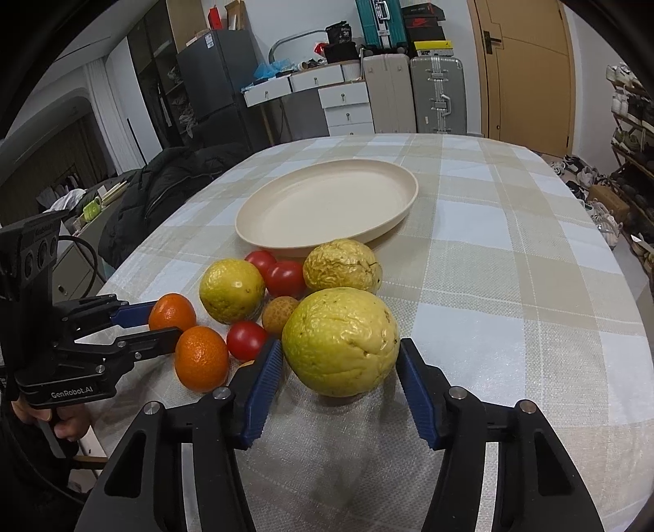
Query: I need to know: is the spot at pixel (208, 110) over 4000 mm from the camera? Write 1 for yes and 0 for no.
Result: 0
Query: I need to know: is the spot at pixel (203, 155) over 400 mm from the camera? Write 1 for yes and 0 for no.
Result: 1
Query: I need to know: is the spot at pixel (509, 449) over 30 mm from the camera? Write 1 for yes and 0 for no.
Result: 1
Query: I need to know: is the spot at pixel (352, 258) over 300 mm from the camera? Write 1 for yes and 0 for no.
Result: 0
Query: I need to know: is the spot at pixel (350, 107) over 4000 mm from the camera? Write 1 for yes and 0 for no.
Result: 0
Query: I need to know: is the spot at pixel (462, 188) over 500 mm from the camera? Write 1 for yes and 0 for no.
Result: 0
